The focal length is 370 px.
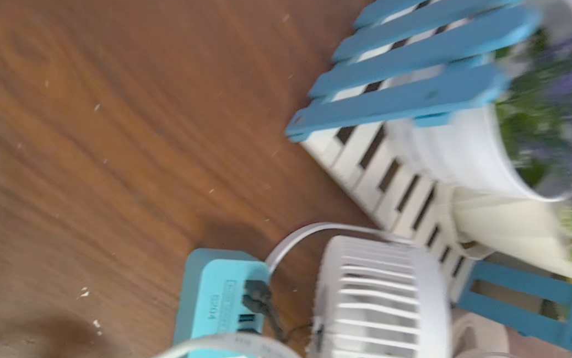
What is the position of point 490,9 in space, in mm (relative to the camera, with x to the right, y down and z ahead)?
(107, -83, 182)

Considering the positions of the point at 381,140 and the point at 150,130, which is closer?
the point at 150,130

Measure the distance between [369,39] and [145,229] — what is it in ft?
0.632

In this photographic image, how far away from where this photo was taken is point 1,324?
214 mm

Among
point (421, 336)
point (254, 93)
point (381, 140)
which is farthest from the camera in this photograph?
point (381, 140)

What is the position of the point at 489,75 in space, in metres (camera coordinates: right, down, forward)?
(0.087, -0.041, 0.149)

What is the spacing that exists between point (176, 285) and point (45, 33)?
15.7 cm

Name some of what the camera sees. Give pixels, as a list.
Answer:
- thin white cord [228,339]

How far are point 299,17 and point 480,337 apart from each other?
378 mm

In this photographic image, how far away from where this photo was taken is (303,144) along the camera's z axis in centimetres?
28.1

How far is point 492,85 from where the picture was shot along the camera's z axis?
0.145 meters

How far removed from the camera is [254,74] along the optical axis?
26.6 centimetres

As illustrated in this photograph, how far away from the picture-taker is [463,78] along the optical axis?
16.1 cm

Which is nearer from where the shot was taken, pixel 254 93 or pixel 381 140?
pixel 254 93

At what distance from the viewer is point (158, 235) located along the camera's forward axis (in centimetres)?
24.9

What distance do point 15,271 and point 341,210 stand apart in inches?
8.63

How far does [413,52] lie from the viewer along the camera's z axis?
0.204 m

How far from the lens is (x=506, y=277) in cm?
36.3
